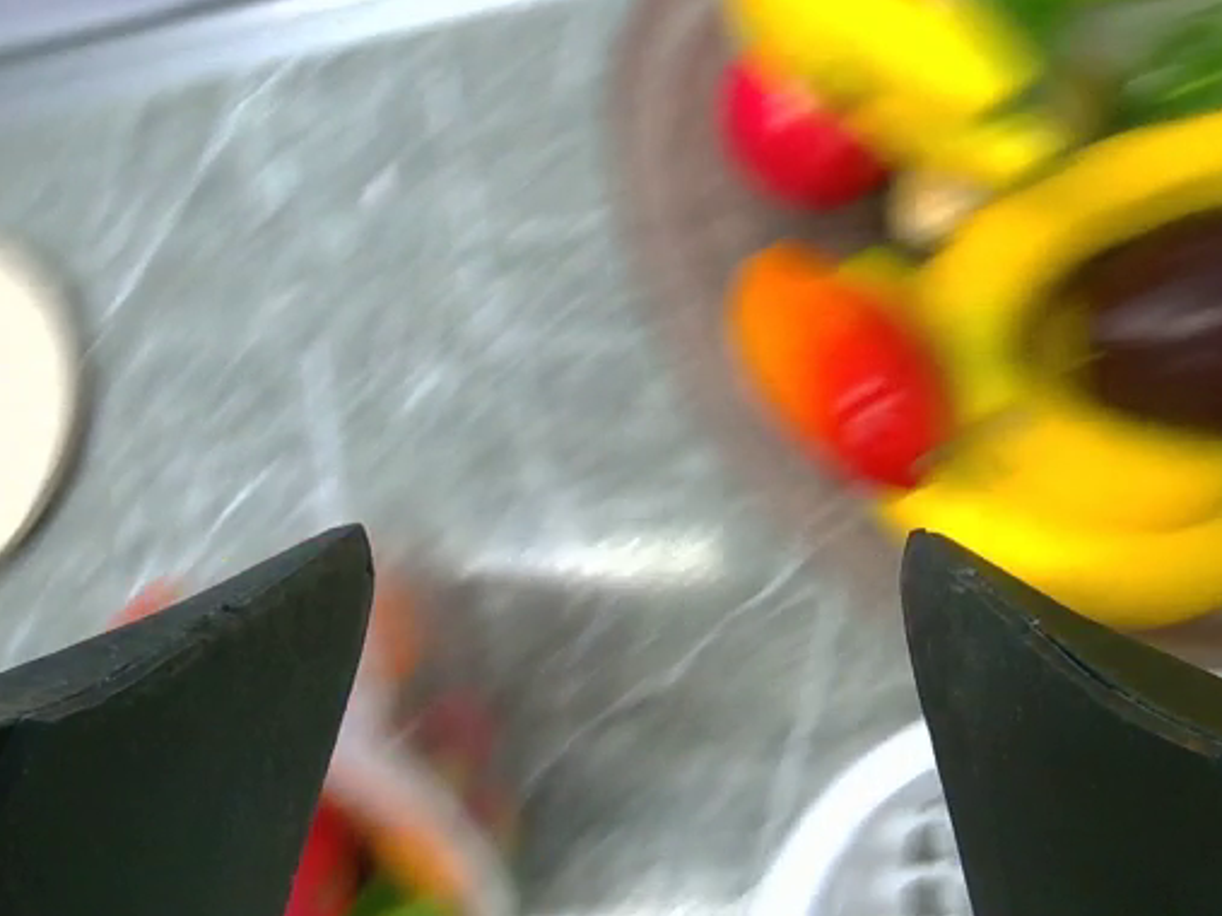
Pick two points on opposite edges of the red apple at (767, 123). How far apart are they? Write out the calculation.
Physical size ≈ 6.8 cm
Endpoints: (723, 81), (849, 201)
Size in the image = √((849 − 723)² + (201 − 81)²) = 174 px
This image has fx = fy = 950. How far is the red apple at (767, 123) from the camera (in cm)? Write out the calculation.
Depth = focal length × physical size / size in the image = 950 × 6.8 / 174 = 37.1 cm
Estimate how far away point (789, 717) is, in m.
0.412
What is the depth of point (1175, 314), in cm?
29.1
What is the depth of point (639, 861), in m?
0.418
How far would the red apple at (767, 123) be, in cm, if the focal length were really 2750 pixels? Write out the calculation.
Depth = focal length × physical size / size in the image = 2750 × 6.8 / 174 = 107.5 cm
